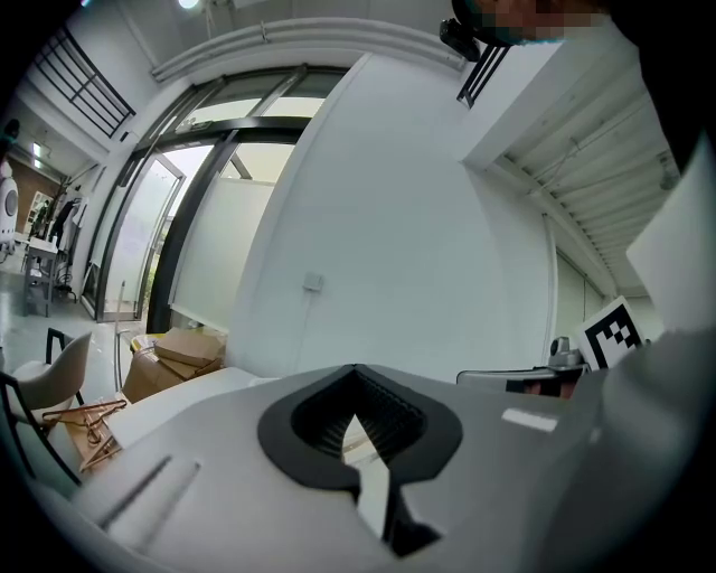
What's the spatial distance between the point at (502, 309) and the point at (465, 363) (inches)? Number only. 18
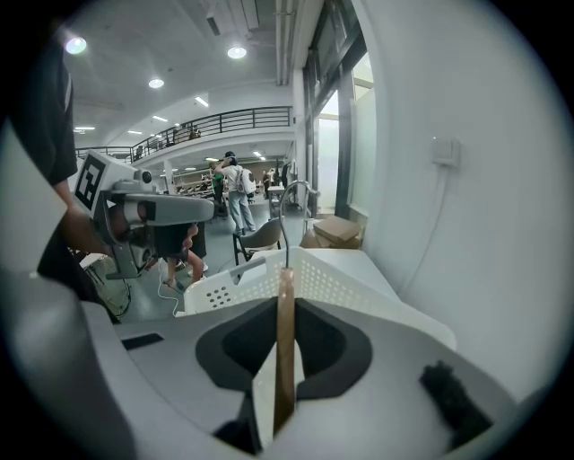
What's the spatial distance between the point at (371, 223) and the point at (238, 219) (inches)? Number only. 92
